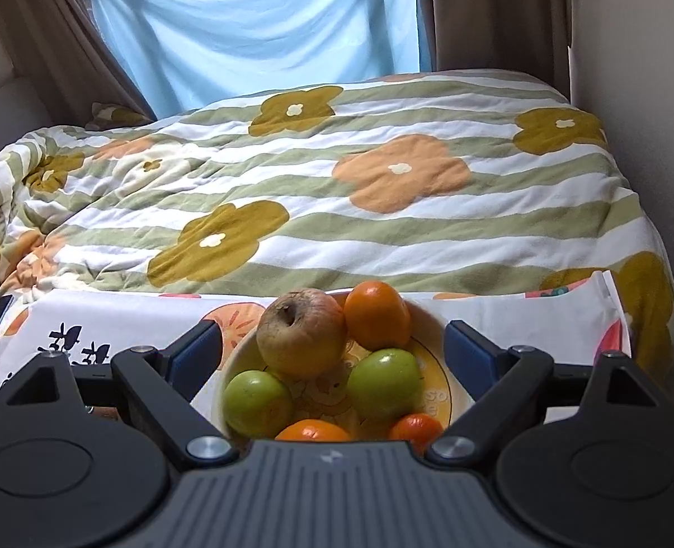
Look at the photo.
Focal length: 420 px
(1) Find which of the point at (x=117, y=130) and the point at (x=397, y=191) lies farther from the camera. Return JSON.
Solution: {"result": "point at (x=117, y=130)"}
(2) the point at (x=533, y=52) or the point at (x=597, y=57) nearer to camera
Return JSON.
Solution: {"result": "point at (x=597, y=57)"}
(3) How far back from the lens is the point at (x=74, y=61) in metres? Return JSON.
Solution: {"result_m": 1.361}
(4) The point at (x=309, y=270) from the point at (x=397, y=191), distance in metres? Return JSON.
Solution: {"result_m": 0.249}
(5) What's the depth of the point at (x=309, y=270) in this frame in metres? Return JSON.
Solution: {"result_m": 0.692}
